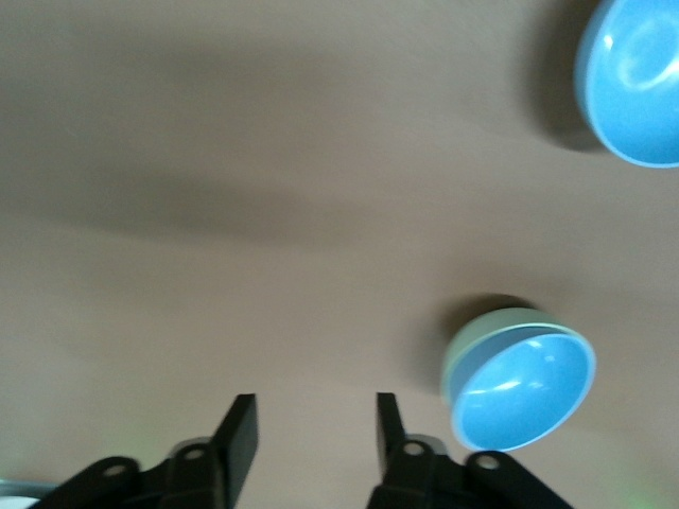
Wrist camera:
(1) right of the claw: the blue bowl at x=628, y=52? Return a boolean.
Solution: true
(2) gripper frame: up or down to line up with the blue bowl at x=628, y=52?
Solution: It's up in the gripper's frame.
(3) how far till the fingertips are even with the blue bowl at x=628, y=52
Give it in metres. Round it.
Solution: The blue bowl at x=628, y=52: 0.13 metres.
